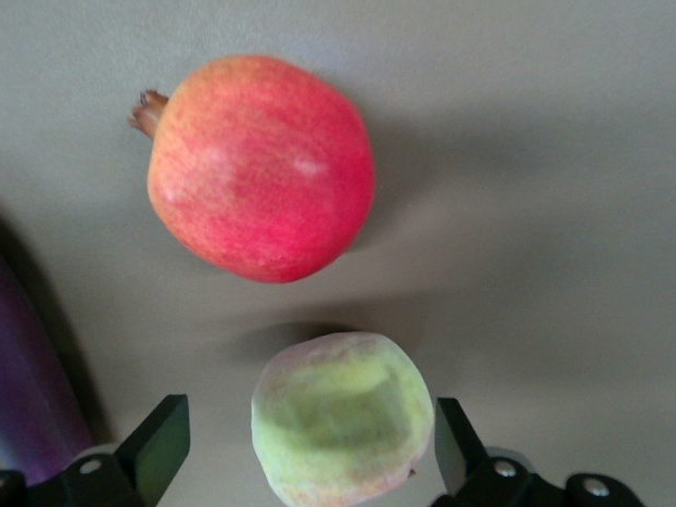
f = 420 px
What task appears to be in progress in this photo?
A gripper appears to be positioned to grasp a pale green fruit.
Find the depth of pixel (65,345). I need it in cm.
Close to 22.1 centimeters.
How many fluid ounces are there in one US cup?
Eight fluid ounces
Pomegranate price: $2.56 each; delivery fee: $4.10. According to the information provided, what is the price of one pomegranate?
The price of one pomegranate is $2.56.
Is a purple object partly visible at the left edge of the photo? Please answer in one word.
Yes
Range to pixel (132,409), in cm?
About 23.4 centimeters.
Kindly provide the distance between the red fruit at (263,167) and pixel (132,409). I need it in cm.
About 18.7 centimeters.
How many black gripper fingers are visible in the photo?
Two fingers
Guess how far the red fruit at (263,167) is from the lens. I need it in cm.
I'd estimate 11.7 centimeters.
